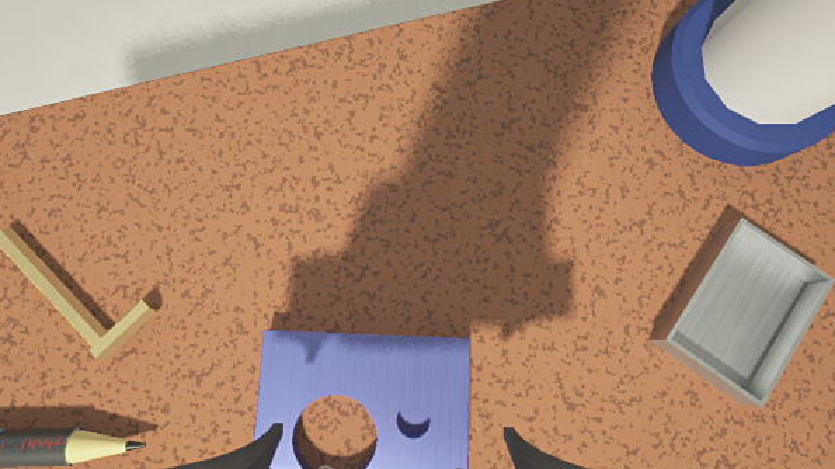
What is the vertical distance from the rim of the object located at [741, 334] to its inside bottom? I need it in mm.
11
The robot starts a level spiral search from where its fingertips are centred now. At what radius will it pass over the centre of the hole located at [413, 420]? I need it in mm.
10
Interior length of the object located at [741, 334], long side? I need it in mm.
66
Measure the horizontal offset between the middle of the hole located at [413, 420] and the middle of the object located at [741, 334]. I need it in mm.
162
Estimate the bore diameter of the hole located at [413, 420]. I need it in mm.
15
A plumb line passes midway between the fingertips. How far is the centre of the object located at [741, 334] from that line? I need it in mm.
170
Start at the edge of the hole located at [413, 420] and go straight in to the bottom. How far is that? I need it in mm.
6
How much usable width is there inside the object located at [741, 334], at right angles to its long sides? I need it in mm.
46
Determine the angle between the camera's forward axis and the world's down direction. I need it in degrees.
14
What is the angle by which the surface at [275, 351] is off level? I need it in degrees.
0
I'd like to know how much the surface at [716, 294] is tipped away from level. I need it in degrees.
0
